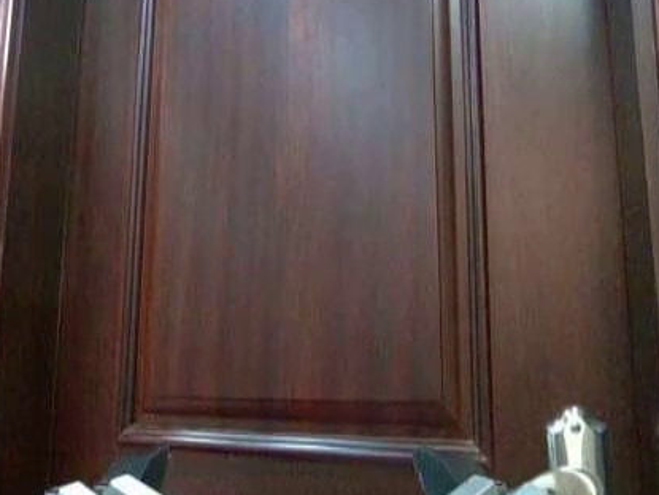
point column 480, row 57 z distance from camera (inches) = 22.1
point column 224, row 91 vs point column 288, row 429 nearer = point column 288, row 429
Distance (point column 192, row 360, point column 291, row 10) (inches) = 13.5
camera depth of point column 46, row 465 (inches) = 24.6
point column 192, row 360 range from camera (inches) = 23.6
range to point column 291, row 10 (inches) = 25.5
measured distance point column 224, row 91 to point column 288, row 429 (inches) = 13.0
